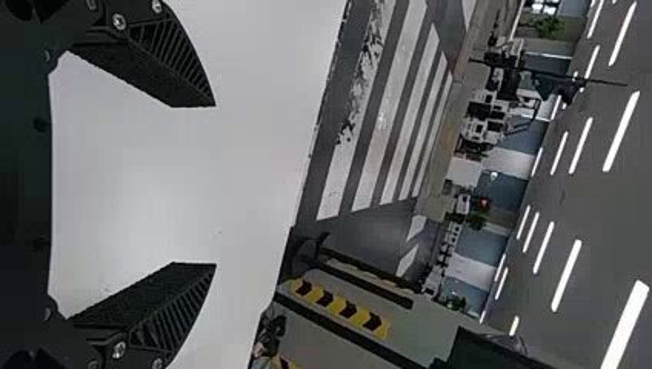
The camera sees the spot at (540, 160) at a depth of 1210.1 centimeters.
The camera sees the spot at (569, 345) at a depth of 438.7 centimeters.
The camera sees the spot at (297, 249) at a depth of 249.3 centimeters.
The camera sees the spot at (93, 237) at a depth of 34.7 centimeters.
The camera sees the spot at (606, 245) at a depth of 428.0 centimeters.
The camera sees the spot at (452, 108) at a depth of 655.5 centimeters.
